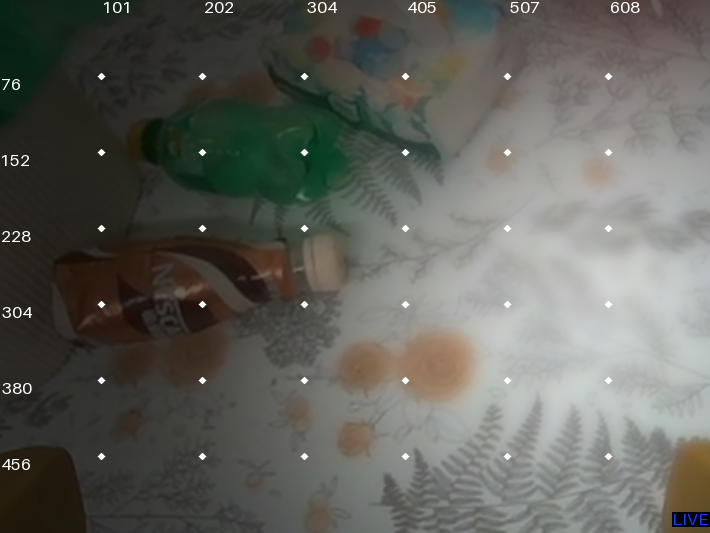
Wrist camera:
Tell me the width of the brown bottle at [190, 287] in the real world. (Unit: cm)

5.3 centimetres.

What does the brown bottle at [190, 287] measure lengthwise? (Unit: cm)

16.4 centimetres.

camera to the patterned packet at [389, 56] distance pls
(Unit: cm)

50.8 centimetres.

